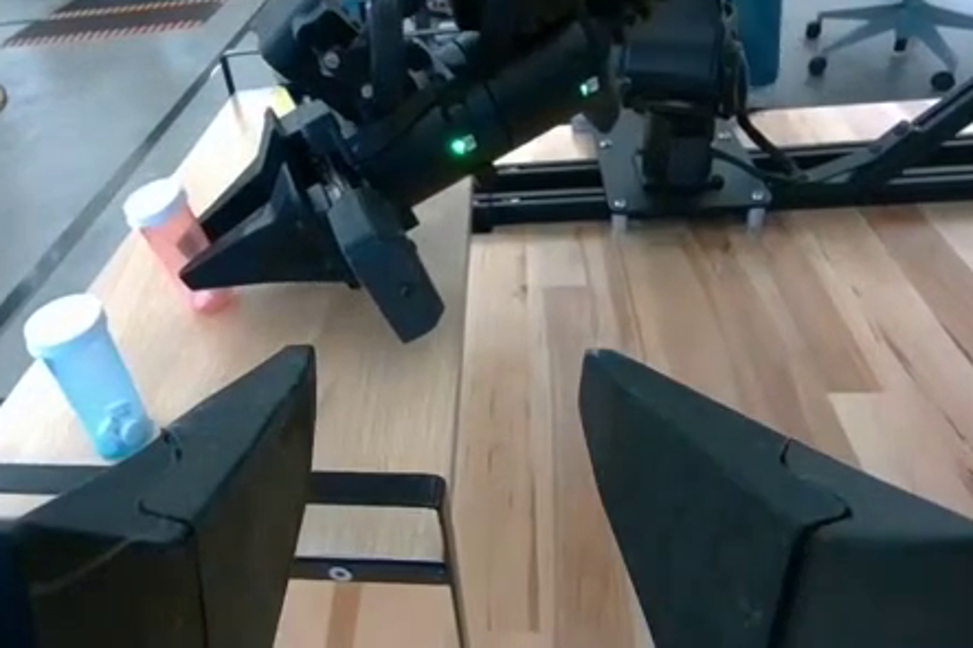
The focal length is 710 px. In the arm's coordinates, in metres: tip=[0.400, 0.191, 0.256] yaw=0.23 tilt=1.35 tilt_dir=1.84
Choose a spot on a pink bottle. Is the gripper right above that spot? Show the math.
Pink bottle: pixel (161, 218)
Spot straight below the gripper: below the image
Error right in the image ≈ -0.132 m
Error up in the image ≈ 0.200 m
Image right, in the arm's axes = (cos(yaw), sin(yaw)) = (cos(0.23), sin(0.23)) = (0.974, 0.228)
Image up, in the arm's axes = (-sin(yaw), cos(yaw)) = (-0.228, 0.974)
Move = error right × image right + error up × image up = -0.132 × (0.974, 0.228) + 0.200 × (-0.228, 0.974) = (-0.174, 0.165) m
Goal = tip + move = (0.400, 0.191) + (-0.174, 0.165) = (0.226, 0.356) m
Length of the move = √((-0.174)² + 0.165²) = 0.240 m
Lined up (within 0.02 m)? 0.240 ≥ 0.02, so no
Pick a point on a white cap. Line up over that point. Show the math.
White cap: pixel (69, 317)
Spot straight below the gripper: below the image
Error right in the image ≈ -0.137 m
Error up in the image ≈ 0.114 m
Image right, in the arm's axes = (cos(yaw), sin(yaw)) = (cos(0.23), sin(0.23)) = (0.974, 0.228)
Image up, in the arm's axes = (-sin(yaw), cos(yaw)) = (-0.228, 0.974)
Move = error right × image right + error up × image up = -0.137 × (0.974, 0.228) + 0.114 × (-0.228, 0.974) = (-0.159, 0.080) m
Goal = tip + move = (0.400, 0.191) + (-0.159, 0.080) = (0.241, 0.271) m
Length of the move = √((-0.159)² + 0.080²) = 0.178 m
Already lined up (within 0.02 m)? 0.178 ≥ 0.02, so no
